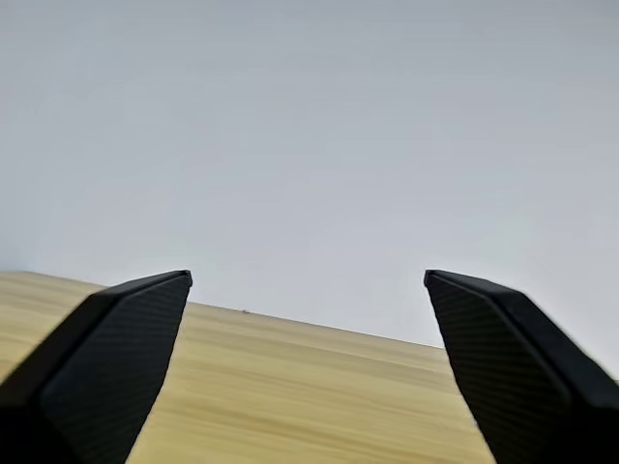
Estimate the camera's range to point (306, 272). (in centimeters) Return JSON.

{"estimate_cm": 76.3}

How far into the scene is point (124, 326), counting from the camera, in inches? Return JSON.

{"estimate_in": 2.7}

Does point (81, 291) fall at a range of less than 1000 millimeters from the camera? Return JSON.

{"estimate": true}

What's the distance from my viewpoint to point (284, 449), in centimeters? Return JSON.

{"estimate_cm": 26.8}

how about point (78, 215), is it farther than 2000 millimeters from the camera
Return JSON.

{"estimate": false}

